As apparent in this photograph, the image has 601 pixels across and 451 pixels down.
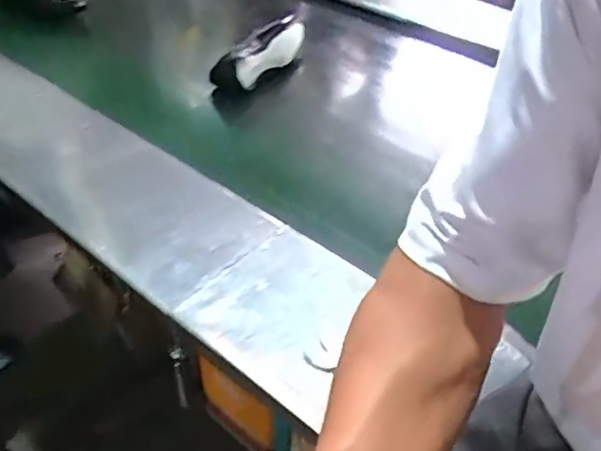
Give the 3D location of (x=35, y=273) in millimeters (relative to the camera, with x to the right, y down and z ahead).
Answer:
(-675, 123, 1479)

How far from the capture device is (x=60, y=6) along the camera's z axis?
1543 mm

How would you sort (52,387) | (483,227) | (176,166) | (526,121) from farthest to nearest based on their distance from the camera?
(52,387) → (176,166) → (483,227) → (526,121)

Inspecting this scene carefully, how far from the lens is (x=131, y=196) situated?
94.3 centimetres

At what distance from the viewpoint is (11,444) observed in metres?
1.35

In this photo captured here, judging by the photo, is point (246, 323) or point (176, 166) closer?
point (246, 323)

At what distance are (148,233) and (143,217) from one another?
4.1 cm

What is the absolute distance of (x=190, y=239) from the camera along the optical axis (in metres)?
0.88

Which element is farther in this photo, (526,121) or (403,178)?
(403,178)

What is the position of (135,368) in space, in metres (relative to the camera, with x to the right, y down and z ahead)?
(-0.457, 0.397, 1.604)

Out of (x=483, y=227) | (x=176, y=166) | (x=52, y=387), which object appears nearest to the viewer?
(x=483, y=227)

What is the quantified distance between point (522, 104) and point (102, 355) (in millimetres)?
1504

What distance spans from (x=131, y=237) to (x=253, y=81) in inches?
20.90

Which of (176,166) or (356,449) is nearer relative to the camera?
(356,449)

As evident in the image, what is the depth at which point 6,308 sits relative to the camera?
144.3cm

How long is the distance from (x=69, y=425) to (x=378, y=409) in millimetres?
1346

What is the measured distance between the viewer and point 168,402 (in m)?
1.55

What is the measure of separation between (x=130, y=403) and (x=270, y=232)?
91.8 cm

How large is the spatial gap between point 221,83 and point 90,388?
2.930ft

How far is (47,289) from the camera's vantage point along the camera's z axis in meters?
1.49

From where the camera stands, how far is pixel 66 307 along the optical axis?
155.0 cm

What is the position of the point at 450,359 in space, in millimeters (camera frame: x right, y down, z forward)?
(87, 78, 339)

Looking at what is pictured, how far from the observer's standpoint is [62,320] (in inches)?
61.08
